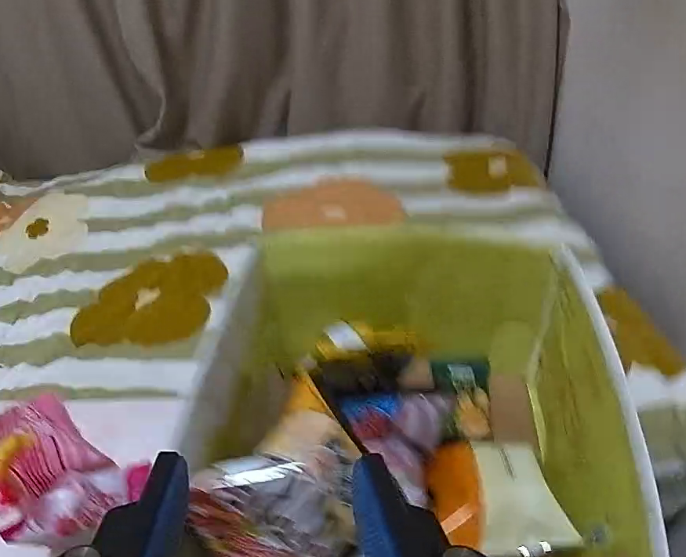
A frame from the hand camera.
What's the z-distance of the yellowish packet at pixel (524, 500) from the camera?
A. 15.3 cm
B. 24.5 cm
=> B.
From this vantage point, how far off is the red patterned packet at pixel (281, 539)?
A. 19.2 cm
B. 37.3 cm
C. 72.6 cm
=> A.
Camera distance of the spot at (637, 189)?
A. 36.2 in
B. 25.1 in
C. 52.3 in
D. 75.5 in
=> A.
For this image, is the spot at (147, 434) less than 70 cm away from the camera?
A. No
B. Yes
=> B.
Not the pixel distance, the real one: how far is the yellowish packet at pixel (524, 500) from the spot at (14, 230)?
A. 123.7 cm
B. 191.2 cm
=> A.
